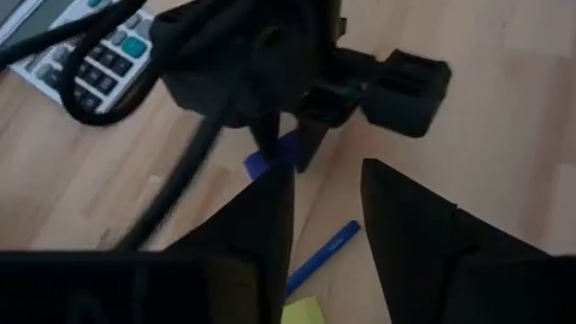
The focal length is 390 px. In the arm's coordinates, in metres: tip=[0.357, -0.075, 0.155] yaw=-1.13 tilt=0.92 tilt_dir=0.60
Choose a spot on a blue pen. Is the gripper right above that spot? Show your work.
Blue pen: pixel (347, 231)
Where the gripper would land: (367, 277)
Offset right in the image ≈ -0.010 m
Offset up in the image ≈ 0.027 m
Image right, in the arm's axes = (cos(yaw), sin(yaw)) = (cos(-1.13), sin(-1.13)) = (0.427, -0.904)
Image up, in the arm's axes = (-sin(yaw), cos(yaw)) = (0.904, 0.427)
Move = offset right × image right + offset up × image up = -0.010 × (0.427, -0.904) + 0.027 × (0.904, 0.427) = (0.020, 0.021) m
Goal = tip + move = (0.357, -0.075) + (0.020, 0.021) = (0.377, -0.054) m
Distance to move = √(0.020² + 0.021²) = 0.029 m
Lined up (within 0.02 m)? 0.029 ≥ 0.02, so no
